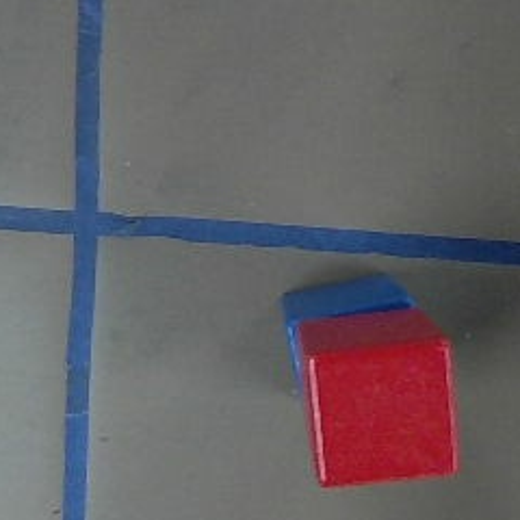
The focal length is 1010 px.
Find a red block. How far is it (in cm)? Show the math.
Location: (375, 369)
Opposite edges: (307, 404), (451, 390)
Size in the image = √((451 − 307)² + (404 − 390)²) = 145 px
True size ≈ 4.8 cm
Depth = focal length × true size / size in the image = 1010 × 4.8 / 145 = 33.4 cm
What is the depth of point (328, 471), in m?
0.339
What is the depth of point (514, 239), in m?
0.424
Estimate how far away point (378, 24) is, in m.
0.402
